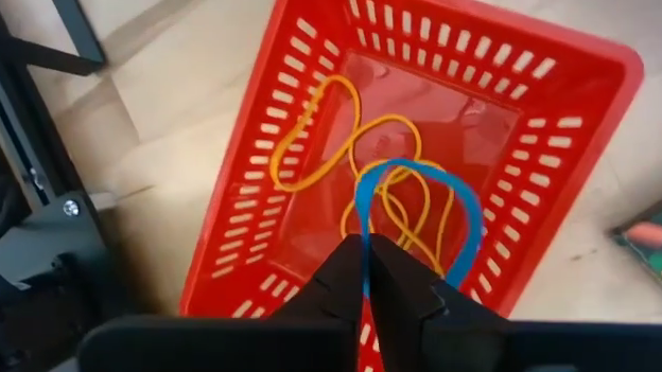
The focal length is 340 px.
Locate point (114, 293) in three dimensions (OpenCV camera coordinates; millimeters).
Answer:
(-130, 64, 204)

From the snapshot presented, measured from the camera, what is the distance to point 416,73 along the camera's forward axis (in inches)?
6.34

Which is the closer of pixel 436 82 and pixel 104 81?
pixel 436 82

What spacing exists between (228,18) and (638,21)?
188 millimetres

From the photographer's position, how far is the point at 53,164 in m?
0.220

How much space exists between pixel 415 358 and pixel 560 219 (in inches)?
2.84

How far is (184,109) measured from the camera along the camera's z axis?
0.660 feet

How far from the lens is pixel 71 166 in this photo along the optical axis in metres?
0.228

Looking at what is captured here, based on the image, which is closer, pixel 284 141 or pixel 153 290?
pixel 284 141

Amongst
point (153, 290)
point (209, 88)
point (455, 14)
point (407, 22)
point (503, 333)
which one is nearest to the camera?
point (503, 333)

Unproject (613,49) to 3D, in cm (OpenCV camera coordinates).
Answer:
(7.8, -3.8, 9.5)

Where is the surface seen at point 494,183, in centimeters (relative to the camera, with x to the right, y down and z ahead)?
(7.3, -0.1, 15.3)

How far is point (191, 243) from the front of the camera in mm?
211

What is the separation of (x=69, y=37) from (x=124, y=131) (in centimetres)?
7.0

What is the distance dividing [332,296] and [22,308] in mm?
194

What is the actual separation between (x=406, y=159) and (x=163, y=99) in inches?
5.78

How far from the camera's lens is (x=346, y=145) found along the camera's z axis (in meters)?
0.172

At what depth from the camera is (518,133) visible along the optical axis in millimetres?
149

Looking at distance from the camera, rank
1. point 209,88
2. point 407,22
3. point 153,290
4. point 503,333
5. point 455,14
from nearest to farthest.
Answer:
point 503,333 < point 455,14 < point 407,22 < point 209,88 < point 153,290

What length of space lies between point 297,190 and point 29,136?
0.179 m

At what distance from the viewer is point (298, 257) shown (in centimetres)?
18.9

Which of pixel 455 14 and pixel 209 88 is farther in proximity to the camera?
pixel 209 88

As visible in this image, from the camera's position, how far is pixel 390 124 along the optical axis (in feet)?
0.550
